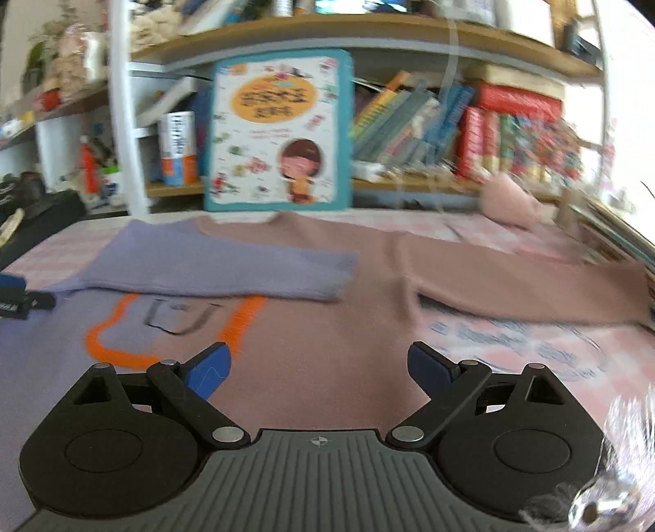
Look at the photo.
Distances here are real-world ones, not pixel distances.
The point at (279, 421) lies at a distance from the point at (535, 149) of about 58.7 centimetres.
Relative to the camera, the point at (332, 107) is deeper than the point at (105, 357) by 26.2 centimetres.
Taking depth into account, the point at (308, 138) and the point at (332, 107) are 6.5 centimetres apart.
The segment joining the point at (105, 357) and the point at (422, 203) has a length of 48.0 centimetres.
The point at (422, 203) has a depth from the camera of 47.9 centimetres.
